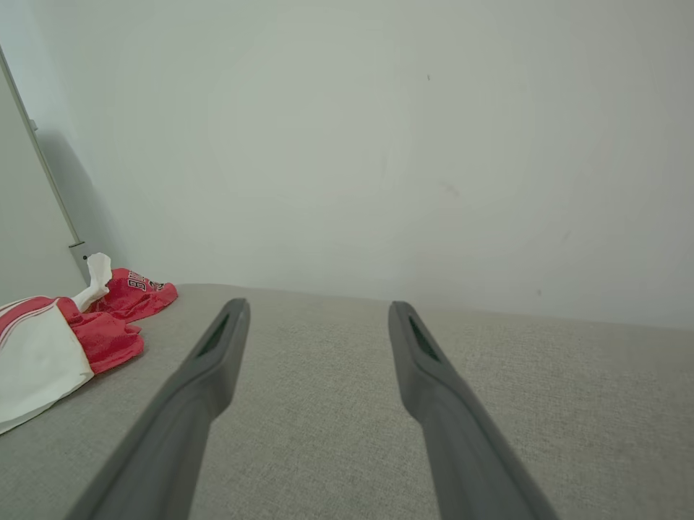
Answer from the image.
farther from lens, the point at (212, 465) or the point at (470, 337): point at (470, 337)
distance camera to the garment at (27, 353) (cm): 30.9
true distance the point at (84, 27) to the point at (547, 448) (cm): 110.9
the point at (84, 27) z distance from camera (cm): 75.2
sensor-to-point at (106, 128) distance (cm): 87.0
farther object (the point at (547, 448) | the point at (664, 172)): point at (664, 172)
